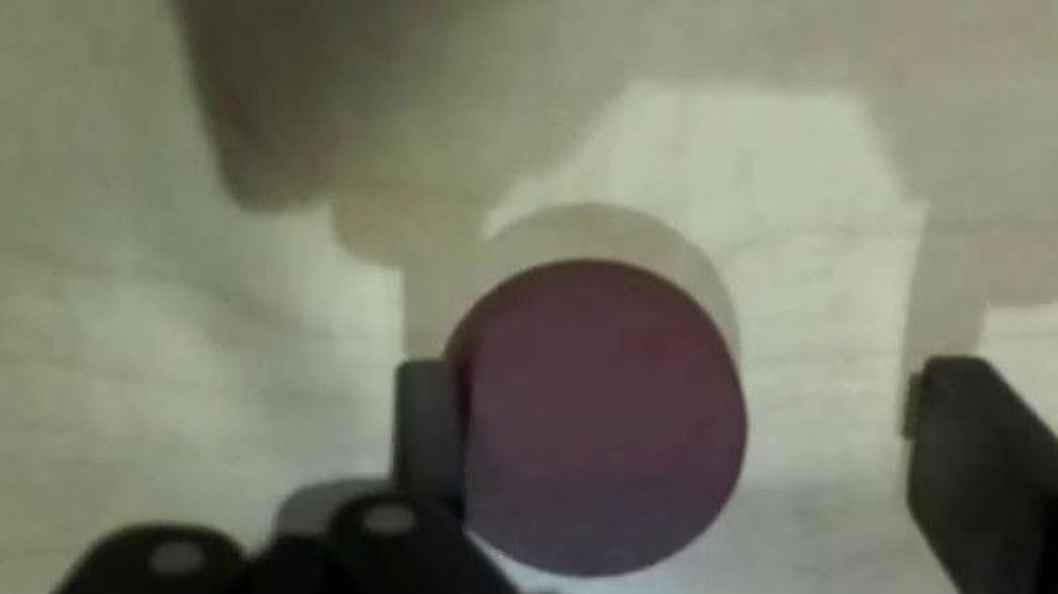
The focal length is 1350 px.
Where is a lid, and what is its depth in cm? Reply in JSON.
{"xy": [606, 421], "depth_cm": 16.2}
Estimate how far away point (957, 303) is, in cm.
17.3
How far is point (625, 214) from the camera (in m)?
0.173
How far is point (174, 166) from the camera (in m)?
0.174
